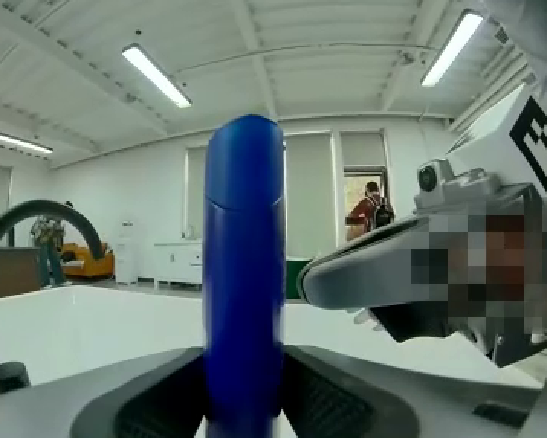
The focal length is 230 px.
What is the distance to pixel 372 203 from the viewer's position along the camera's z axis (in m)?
3.101

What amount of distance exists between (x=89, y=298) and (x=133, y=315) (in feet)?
0.859

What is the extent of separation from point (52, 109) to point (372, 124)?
503.5cm

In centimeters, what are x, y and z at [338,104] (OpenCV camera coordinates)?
(102.2, -176.2, 340.2)

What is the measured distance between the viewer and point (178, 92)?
2.374m

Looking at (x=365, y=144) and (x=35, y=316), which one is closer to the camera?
(x=35, y=316)

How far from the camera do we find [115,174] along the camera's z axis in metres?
3.910

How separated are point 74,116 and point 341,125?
4360 mm

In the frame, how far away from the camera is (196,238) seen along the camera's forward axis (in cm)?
361.1

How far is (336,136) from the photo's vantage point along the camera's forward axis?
3673 mm

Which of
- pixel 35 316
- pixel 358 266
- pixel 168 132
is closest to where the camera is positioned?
pixel 358 266

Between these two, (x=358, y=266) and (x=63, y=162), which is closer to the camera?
(x=358, y=266)

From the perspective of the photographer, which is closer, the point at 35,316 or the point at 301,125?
the point at 35,316

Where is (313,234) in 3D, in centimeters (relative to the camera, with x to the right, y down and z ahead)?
(64.3, 23.8, 366.0)

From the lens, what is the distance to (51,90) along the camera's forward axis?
2076 millimetres

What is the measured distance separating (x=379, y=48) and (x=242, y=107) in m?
2.076

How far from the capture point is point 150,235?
3.738 meters

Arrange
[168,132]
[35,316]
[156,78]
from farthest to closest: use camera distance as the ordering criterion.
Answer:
[168,132], [156,78], [35,316]

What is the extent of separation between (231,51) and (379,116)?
8.313ft

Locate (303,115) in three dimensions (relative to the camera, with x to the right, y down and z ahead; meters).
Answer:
(0.478, -1.591, 3.441)

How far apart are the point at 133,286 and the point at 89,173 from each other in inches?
107.70

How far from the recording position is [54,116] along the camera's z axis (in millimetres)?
2627

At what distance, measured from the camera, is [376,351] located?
0.632 m
